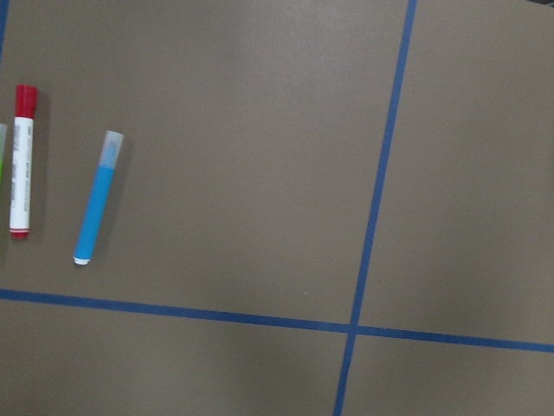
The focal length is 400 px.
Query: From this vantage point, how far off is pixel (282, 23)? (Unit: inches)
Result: 16.5 inches
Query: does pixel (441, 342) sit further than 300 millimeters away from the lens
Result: yep
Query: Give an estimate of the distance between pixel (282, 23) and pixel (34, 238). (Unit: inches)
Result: 13.0 inches
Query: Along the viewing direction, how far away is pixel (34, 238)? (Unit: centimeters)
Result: 38.8 centimeters
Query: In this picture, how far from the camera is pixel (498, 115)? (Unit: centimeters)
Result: 46.4 centimeters
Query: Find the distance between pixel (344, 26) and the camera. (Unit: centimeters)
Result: 42.9 centimeters
